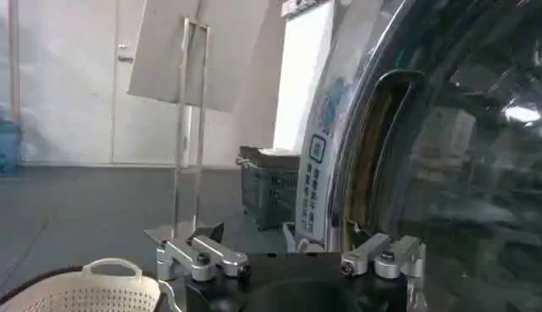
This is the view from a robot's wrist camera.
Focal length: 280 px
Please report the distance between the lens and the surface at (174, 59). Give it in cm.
It's about 111.0 cm away.
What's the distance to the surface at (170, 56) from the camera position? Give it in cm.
It's about 109.7 cm away.
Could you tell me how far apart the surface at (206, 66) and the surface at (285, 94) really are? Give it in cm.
It's about 61.6 cm.
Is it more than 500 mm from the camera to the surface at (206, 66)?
Yes
